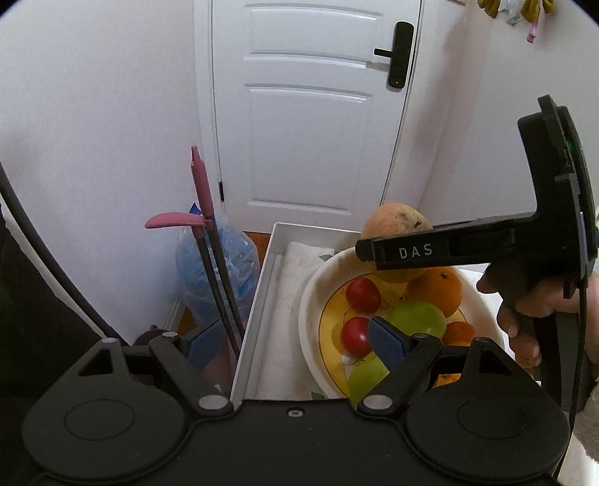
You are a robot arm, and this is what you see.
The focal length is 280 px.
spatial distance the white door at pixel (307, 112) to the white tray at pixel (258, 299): 97 cm.
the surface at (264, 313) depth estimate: 24 cm.
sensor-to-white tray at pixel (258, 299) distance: 23 cm.
